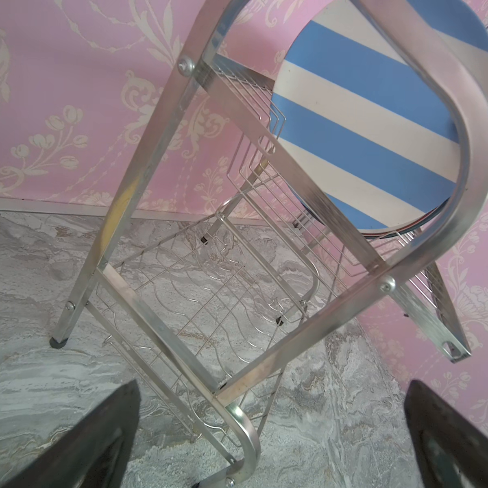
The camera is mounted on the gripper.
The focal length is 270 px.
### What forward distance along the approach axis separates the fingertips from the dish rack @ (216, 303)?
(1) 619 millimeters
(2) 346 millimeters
2

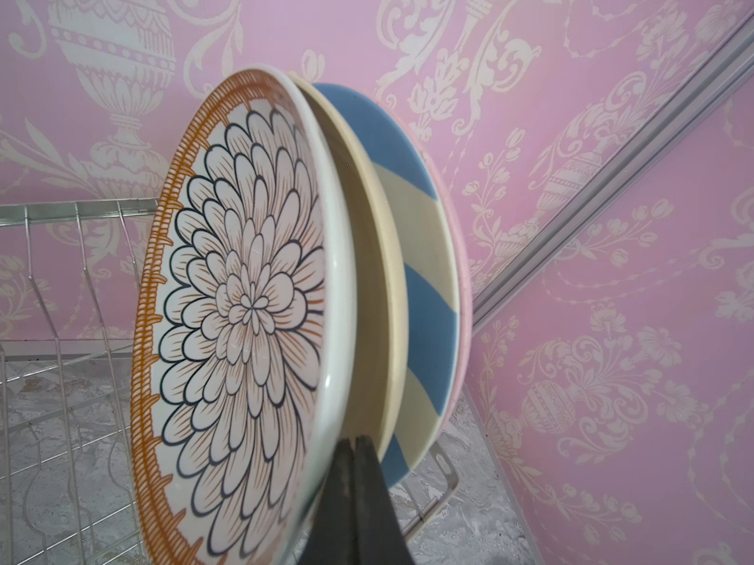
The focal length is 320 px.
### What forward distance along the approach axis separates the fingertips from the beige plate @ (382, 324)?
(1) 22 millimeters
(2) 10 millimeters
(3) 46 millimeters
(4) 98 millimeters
1

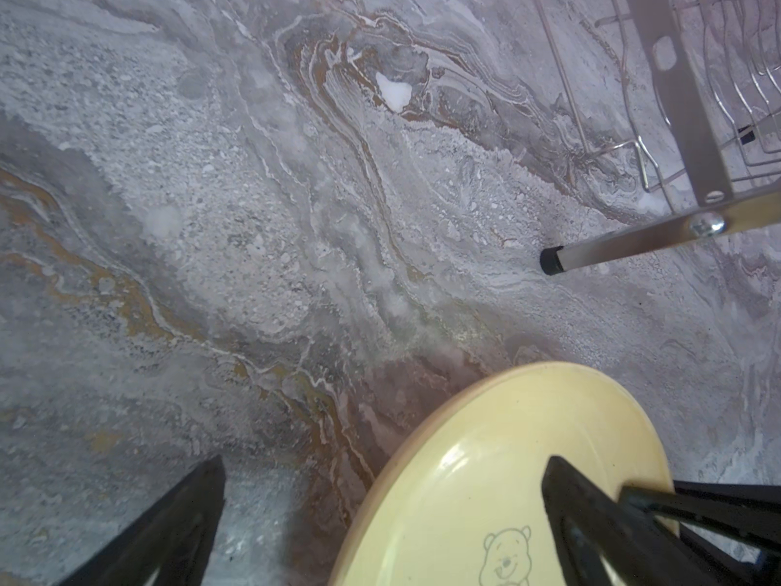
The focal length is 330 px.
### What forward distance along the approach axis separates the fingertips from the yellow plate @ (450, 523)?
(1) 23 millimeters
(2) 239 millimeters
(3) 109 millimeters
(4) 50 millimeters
1

